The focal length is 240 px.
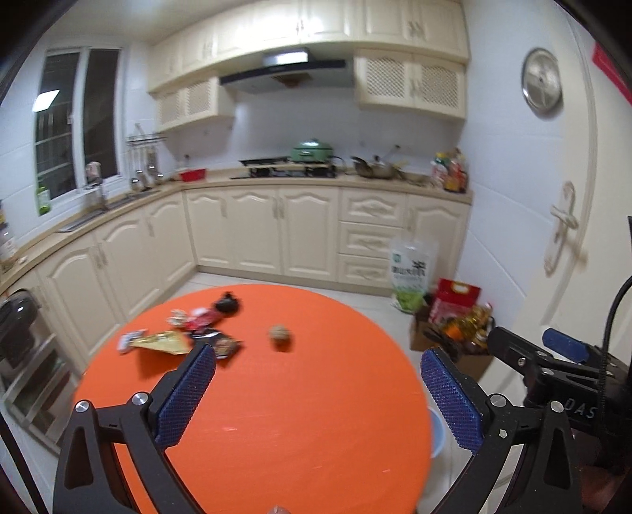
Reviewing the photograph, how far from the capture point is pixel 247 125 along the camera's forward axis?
75.72 inches

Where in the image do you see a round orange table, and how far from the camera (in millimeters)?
[296, 415], 259 millimeters

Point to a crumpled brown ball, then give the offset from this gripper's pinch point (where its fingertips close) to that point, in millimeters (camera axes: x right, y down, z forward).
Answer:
(281,334), offset (-56, 56, 243)

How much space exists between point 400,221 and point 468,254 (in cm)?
49.2

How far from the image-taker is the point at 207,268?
206.3cm

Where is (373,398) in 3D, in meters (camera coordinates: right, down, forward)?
(0.068, 0.152, 0.279)

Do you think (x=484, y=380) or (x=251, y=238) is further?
(x=251, y=238)

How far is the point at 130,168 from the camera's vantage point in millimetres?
1596

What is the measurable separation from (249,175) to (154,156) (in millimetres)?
1140

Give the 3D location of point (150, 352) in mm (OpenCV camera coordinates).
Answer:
(-274, 127, 332)

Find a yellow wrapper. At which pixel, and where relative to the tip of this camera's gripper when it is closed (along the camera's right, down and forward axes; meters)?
[164, 342], offset (-0.251, 0.076, 0.216)

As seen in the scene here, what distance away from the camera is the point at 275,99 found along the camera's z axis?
5.806 ft

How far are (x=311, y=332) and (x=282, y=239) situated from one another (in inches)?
58.57

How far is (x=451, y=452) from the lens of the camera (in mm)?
722

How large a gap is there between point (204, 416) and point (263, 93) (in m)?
2.340

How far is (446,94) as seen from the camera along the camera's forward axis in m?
1.227

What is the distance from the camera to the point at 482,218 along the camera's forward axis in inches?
44.57

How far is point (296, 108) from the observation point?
5.834 feet

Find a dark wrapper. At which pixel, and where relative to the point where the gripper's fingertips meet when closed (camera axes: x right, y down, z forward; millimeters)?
[225,344], offset (-141, 72, 228)

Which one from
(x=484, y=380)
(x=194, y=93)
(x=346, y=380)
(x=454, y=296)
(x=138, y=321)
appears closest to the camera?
(x=346, y=380)

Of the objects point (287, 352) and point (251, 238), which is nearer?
point (287, 352)
